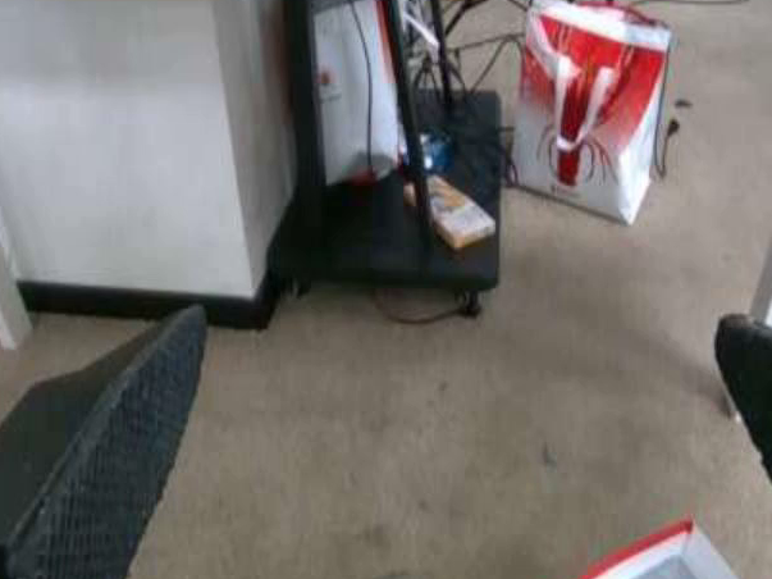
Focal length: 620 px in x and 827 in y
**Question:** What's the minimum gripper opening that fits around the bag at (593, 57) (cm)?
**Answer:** 28.2 centimetres

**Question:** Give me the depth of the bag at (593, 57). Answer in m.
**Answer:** 1.212 metres

